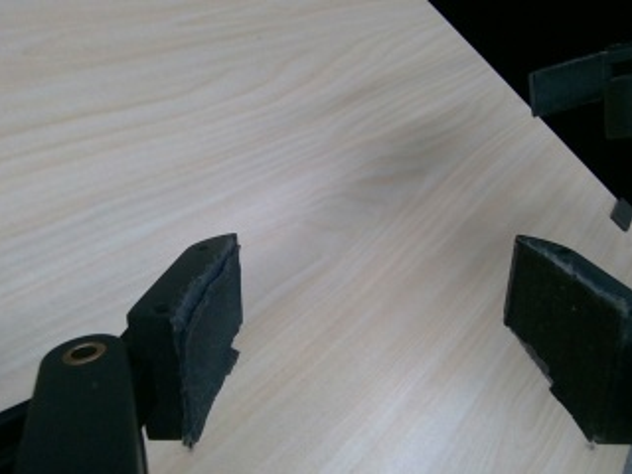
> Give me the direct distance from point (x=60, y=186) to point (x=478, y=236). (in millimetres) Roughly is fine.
271 millimetres.
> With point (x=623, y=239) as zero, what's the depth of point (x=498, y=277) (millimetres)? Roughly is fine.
-91 millimetres.
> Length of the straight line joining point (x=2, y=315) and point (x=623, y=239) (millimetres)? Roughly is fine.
478 millimetres.
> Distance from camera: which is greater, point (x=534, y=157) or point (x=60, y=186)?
Point (x=534, y=157).
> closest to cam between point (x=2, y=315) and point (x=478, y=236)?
Point (x=2, y=315).
